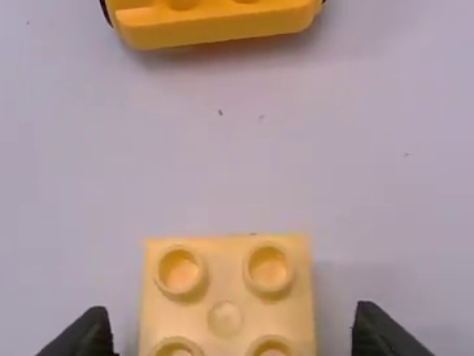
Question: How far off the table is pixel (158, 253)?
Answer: 0.021 m

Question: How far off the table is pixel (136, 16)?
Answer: 0.019 m

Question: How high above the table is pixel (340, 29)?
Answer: 0.000 m

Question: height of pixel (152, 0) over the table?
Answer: 0.020 m

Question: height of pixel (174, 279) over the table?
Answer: 0.019 m

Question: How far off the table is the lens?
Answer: 0.113 m

